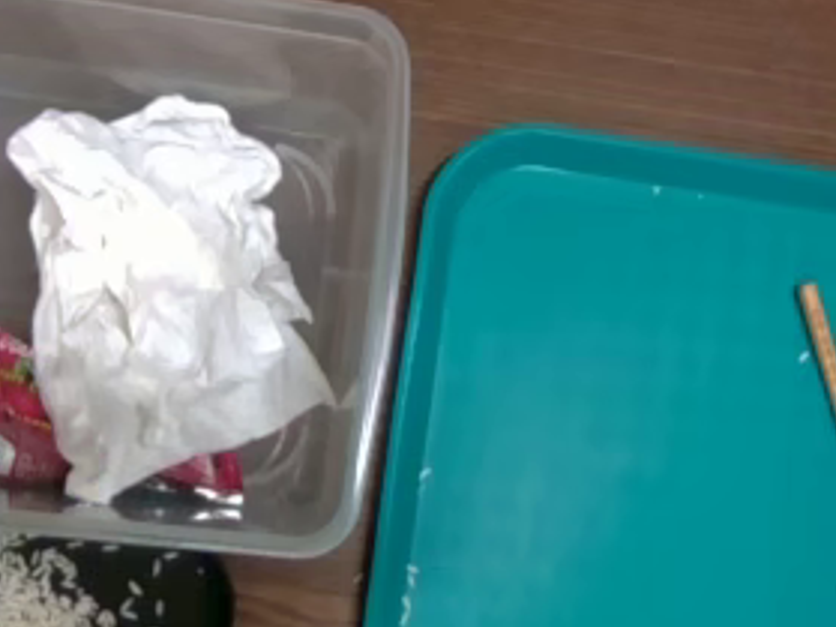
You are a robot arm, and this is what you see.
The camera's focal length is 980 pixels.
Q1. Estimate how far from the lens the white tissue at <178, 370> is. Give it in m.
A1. The depth is 0.375 m.

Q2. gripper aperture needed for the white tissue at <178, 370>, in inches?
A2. 3.8 in or so.

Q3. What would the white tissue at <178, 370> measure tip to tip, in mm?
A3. 136 mm or so.

